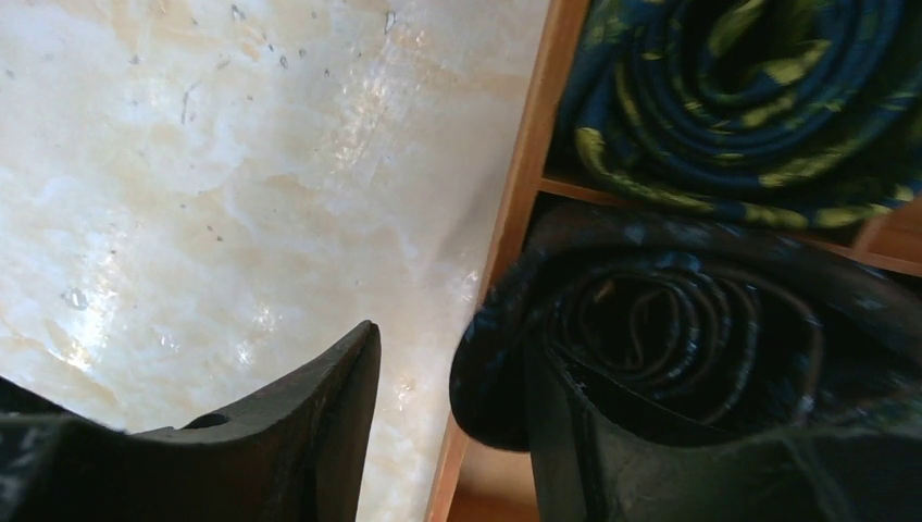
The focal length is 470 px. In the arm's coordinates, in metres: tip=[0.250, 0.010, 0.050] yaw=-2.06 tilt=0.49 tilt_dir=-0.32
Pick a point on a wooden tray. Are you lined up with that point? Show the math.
Wooden tray: at (482, 472)
Where the gripper would land: (459, 278)
Error right in the image ≈ 0.011 m
Error up in the image ≈ -0.098 m
Image right, in the arm's axes = (cos(yaw), sin(yaw)) = (cos(-2.06), sin(-2.06)) = (-0.470, -0.883)
Image up, in the arm's axes = (-sin(yaw), cos(yaw)) = (0.883, -0.470)
Move = error right · image right + error up · image up = 0.011 · (-0.470, -0.883) + (-0.098) · (0.883, -0.470) = (-0.092, 0.036) m
Target = tip + move = (0.250, 0.010) + (-0.092, 0.036) = (0.158, 0.046) m
Length of the move = √((-0.092)² + 0.036²) = 0.099 m
Lined up (within 0.02 m)? 0.099 ≥ 0.02, so no
